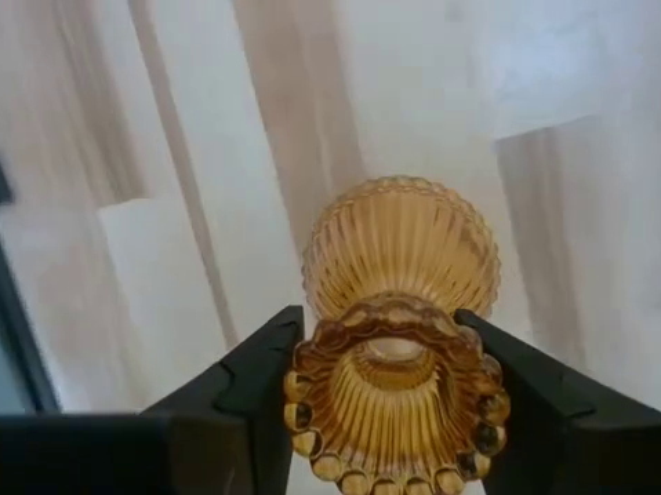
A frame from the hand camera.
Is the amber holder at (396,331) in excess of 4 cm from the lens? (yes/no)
Yes
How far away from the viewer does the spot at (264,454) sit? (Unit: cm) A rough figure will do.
7
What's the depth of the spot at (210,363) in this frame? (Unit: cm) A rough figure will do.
19
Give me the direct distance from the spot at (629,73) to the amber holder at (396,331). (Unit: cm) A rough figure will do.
13
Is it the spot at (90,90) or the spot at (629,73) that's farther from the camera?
spot at (90,90)
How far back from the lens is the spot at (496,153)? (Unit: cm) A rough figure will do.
16
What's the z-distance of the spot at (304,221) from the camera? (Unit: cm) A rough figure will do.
17
